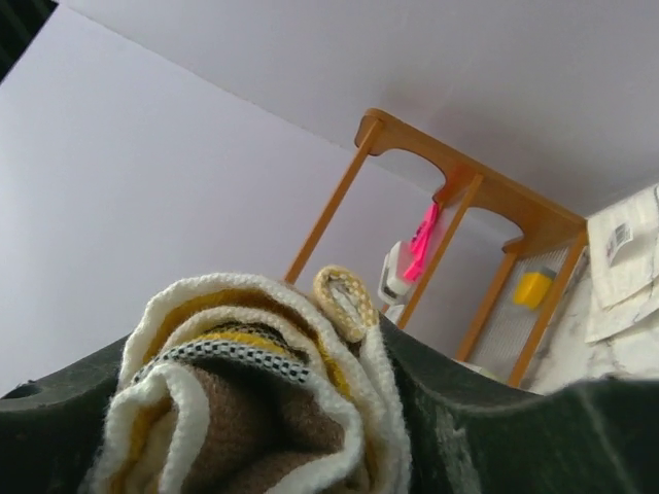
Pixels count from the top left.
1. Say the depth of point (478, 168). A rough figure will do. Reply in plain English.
Looking through the camera, point (478, 168) is about 527 mm away.
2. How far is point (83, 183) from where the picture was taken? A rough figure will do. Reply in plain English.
From the lens, point (83, 183) is about 659 mm away.
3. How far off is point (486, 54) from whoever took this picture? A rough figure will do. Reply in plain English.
Along the camera's viewing axis, point (486, 54) is 437 mm out.
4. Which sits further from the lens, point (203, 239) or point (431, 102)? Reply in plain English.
Depth comparison of point (431, 102) and point (203, 239): the farther is point (203, 239).
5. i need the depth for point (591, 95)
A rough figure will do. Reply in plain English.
The distance between the camera and point (591, 95) comes out to 430 mm.
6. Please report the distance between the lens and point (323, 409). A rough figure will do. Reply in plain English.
The depth at point (323, 409) is 76 mm.
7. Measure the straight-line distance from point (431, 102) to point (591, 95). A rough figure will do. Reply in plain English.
The distance separating point (431, 102) and point (591, 95) is roughly 161 mm.
